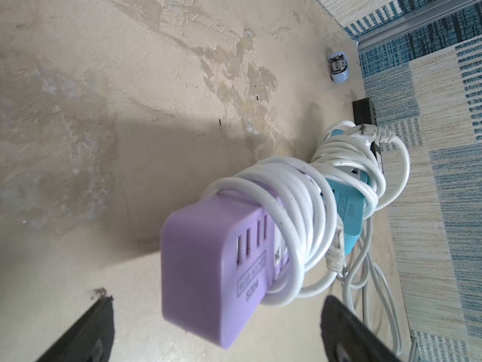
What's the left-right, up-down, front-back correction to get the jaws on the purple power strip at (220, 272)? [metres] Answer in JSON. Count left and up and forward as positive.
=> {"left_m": 0.000, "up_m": 0.013, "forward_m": 0.003}
